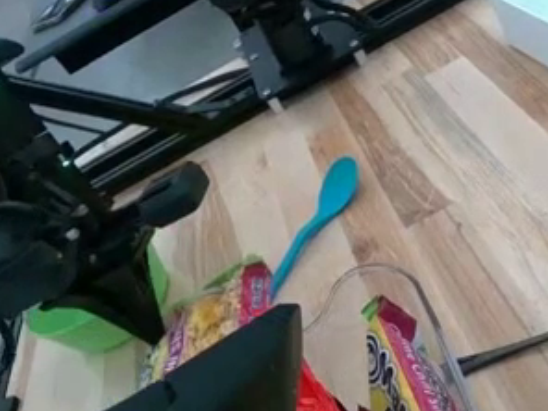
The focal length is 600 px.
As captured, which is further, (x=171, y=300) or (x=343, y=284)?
(x=171, y=300)

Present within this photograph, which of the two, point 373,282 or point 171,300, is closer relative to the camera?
point 373,282

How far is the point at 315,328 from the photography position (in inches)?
16.49

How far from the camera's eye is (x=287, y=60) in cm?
67.6

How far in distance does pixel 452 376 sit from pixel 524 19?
14.24 inches

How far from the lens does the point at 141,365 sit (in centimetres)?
48.6

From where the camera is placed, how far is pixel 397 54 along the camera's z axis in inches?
25.18

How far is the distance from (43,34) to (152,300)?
2.878 ft

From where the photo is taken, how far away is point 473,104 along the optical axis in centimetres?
51.1

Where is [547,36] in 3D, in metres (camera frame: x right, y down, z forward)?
(0.217, -0.136, 0.454)

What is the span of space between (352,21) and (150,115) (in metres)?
0.244

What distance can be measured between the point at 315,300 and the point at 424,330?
0.188 m

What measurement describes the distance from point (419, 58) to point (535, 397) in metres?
0.402

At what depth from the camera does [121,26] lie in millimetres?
1086

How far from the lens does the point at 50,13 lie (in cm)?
123.3

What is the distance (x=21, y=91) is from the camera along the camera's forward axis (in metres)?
0.645

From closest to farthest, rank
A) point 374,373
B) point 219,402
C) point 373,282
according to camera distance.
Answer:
1. point 219,402
2. point 374,373
3. point 373,282

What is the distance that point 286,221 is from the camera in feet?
1.722

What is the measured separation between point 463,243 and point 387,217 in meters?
0.075

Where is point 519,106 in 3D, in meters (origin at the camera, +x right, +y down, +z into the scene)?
(0.204, -0.083, 0.478)

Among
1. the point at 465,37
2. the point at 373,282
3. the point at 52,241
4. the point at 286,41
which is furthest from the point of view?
the point at 286,41

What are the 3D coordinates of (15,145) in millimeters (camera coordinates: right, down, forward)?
(-145, -34, 380)
